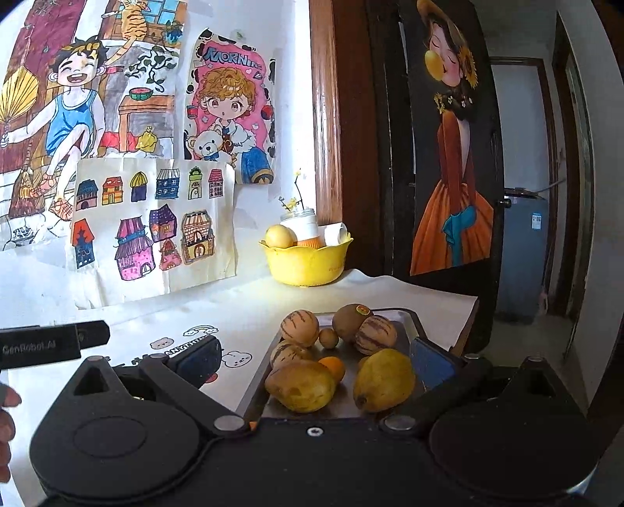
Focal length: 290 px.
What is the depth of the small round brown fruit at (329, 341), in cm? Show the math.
Physical size ≈ 3.2 cm
Opposite edges: (321, 329), (335, 348)
Size in pixels = √((335 - 321)² + (348 - 329)²) = 24 px
Depth = focal length · physical size / size in pixels = 290 · 3.2 / 24 = 38.7 cm
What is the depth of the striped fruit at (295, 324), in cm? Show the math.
Physical size ≈ 5.0 cm
Opposite edges: (283, 319), (318, 334)
Size in pixels = √((318 - 283)² + (334 - 319)²) = 38 px
Depth = focal length · physical size / size in pixels = 290 · 5.0 / 38 = 38.2 cm
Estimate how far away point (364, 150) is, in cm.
76.2
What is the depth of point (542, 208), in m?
1.396
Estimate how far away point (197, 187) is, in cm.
54.1
